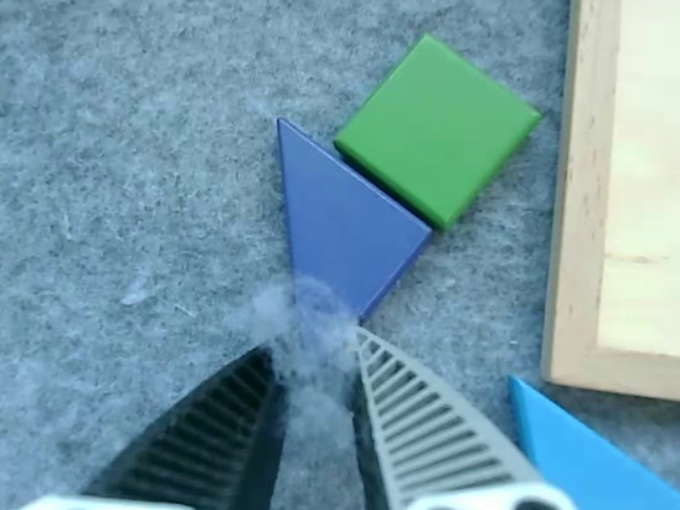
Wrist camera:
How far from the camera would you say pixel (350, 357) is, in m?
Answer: ~0.113 meters
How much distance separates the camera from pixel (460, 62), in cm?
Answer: ~13.2 centimeters
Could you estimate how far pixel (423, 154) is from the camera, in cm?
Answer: ~13.0 centimeters
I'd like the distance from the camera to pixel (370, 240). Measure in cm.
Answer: ~12.6 centimeters
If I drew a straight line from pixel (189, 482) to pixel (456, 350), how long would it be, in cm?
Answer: ~7.1 centimeters
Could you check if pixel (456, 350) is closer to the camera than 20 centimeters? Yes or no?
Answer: Yes
